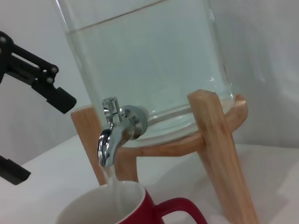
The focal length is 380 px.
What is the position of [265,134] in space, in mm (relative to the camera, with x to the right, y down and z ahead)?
(160, 31, 521)

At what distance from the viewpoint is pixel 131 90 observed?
36.9 cm

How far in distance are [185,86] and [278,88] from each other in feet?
0.558

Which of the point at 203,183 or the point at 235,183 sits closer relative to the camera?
the point at 235,183

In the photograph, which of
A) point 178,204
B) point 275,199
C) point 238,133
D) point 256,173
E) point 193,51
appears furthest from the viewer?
point 238,133

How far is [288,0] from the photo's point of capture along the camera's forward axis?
42.1 cm

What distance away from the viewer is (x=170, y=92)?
0.366 meters

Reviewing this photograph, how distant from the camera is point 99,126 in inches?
17.11

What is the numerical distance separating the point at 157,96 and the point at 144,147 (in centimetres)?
5.3

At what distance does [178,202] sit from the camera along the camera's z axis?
316mm

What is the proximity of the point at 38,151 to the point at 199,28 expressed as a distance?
0.811 m

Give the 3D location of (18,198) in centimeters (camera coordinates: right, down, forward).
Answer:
(-22.1, 14.7, 64.9)

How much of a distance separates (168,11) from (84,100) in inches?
19.06

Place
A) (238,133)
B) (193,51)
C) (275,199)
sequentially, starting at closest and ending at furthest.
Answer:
(193,51), (275,199), (238,133)

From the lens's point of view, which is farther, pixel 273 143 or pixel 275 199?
pixel 273 143

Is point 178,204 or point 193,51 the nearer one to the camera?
point 178,204

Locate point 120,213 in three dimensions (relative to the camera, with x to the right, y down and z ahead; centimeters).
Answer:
(-2.7, 9.2, 34.6)

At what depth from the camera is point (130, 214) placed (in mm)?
290

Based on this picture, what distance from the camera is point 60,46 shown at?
782mm

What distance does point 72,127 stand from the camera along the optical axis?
888 millimetres

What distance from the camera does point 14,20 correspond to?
85.6 centimetres

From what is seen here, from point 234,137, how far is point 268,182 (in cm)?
13.5

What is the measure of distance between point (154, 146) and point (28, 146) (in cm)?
80.7
